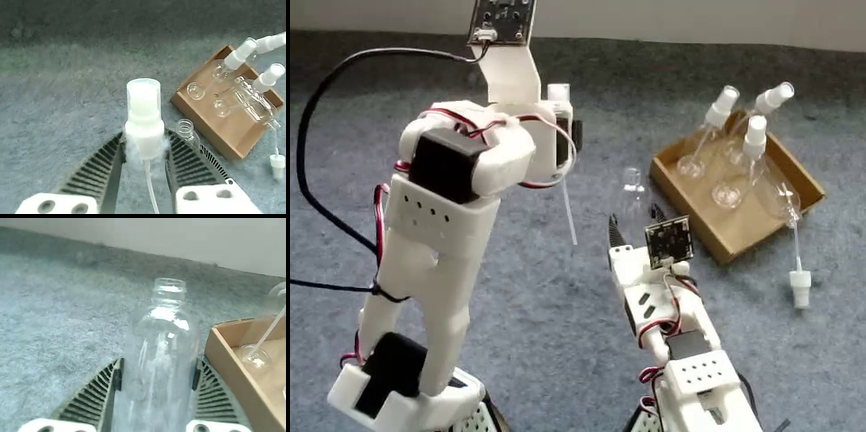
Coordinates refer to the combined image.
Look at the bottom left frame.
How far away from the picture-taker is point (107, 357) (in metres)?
0.228

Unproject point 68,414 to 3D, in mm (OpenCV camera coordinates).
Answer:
(-37, 41, 93)

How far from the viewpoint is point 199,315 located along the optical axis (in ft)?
0.947

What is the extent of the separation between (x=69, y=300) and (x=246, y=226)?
12.47 inches

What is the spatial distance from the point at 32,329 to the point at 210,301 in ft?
0.833

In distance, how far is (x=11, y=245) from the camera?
1.396ft

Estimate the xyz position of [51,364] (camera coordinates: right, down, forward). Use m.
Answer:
(-0.104, 0.042, 0.218)

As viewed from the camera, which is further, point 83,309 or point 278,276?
point 278,276

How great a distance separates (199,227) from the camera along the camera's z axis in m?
0.370

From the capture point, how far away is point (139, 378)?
0.130 m

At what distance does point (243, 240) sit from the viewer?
36.0cm

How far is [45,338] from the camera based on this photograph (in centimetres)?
24.5

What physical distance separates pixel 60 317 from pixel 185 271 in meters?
0.234

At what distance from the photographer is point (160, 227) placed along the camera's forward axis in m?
0.392

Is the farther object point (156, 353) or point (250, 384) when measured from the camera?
point (250, 384)

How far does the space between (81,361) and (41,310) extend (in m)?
0.112

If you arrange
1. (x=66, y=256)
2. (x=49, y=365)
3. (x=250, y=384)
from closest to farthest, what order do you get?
(x=250, y=384) < (x=49, y=365) < (x=66, y=256)
